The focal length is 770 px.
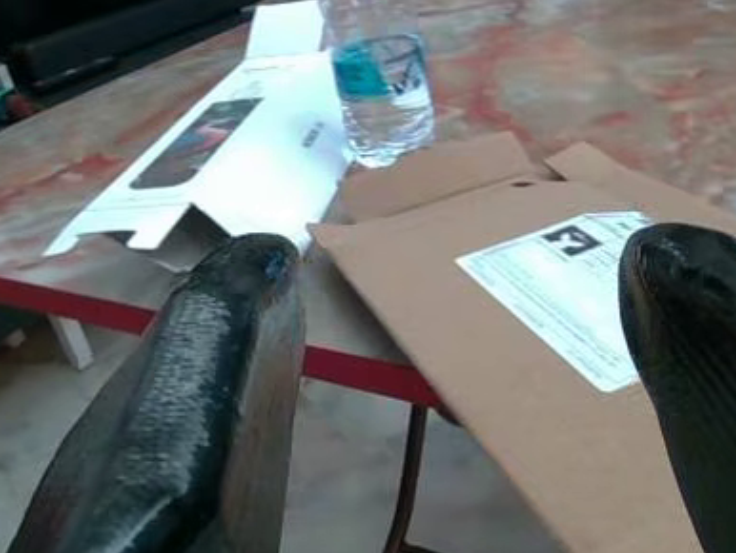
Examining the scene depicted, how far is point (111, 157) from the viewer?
0.582 m

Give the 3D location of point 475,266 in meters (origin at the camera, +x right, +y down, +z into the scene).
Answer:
(0.043, -0.004, 0.313)

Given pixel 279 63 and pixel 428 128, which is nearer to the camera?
pixel 428 128

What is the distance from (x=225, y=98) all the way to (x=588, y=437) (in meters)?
0.372

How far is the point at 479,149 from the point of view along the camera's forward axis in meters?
0.417

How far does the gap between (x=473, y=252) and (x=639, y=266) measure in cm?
23.4

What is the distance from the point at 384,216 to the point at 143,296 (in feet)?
0.402

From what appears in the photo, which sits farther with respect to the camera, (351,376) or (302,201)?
(302,201)

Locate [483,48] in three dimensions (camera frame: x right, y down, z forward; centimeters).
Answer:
(9.5, -19.0, 65.6)

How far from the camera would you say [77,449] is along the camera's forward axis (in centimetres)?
6.0

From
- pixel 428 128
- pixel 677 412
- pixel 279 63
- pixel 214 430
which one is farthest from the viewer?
pixel 279 63

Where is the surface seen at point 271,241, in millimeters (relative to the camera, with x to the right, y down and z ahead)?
(-11, -4, 89)

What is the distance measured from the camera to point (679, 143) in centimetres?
41.7

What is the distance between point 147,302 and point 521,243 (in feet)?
0.576

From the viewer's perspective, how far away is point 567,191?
363mm

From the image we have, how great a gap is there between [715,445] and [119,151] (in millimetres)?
571

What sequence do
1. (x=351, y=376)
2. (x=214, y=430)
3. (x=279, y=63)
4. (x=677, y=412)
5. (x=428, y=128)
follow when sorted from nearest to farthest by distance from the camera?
(x=214, y=430), (x=677, y=412), (x=351, y=376), (x=428, y=128), (x=279, y=63)

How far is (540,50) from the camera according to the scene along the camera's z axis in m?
0.627

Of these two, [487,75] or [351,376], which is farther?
[487,75]

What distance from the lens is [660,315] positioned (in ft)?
0.276

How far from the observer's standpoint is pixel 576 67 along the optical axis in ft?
1.869

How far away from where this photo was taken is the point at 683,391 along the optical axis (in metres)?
0.080

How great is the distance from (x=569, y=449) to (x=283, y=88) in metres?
0.359
